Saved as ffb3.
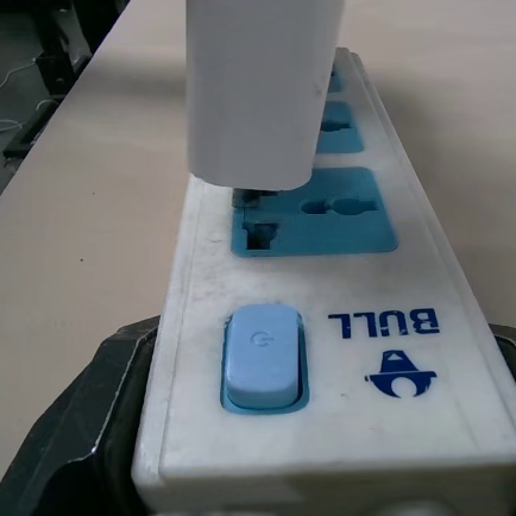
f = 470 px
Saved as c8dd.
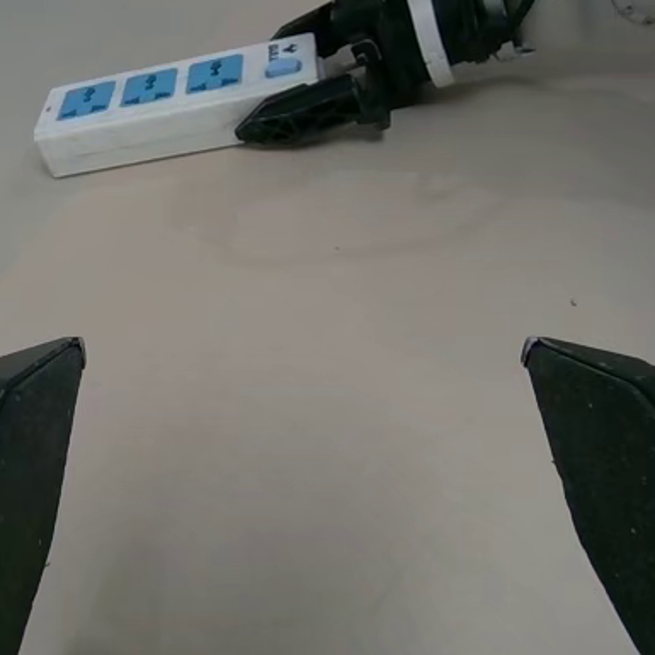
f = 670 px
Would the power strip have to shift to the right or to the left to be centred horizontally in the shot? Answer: Right
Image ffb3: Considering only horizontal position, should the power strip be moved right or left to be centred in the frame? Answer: Left
